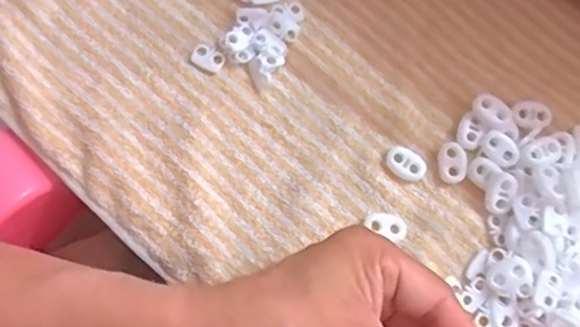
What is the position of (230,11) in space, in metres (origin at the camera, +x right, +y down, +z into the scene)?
(-0.035, -0.088, 0.345)

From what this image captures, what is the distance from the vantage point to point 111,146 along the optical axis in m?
0.322

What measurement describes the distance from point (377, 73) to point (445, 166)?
6.5 centimetres

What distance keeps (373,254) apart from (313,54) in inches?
5.34

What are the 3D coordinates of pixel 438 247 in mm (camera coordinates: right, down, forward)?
(79, 44, 318)

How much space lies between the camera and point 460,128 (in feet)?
1.077

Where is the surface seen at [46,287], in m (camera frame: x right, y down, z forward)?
(-0.100, 0.051, 0.245)

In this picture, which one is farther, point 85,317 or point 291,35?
point 291,35

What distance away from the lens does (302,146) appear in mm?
330

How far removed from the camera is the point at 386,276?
9.97 inches

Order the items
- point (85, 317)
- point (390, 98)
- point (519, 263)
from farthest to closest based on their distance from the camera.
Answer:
1. point (390, 98)
2. point (519, 263)
3. point (85, 317)

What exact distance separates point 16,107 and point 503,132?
0.268 meters

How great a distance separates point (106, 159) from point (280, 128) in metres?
0.096

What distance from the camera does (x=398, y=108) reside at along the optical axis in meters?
0.335

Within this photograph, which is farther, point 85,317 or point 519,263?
point 519,263

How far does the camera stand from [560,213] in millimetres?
310

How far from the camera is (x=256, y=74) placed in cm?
33.2

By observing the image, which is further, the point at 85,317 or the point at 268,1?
the point at 268,1

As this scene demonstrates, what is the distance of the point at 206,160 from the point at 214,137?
1.3 centimetres

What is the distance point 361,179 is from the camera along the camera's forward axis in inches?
12.83

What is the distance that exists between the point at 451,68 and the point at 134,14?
186 mm

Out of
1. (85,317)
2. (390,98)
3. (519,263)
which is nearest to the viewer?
(85,317)

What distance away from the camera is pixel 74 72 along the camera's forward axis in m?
0.335
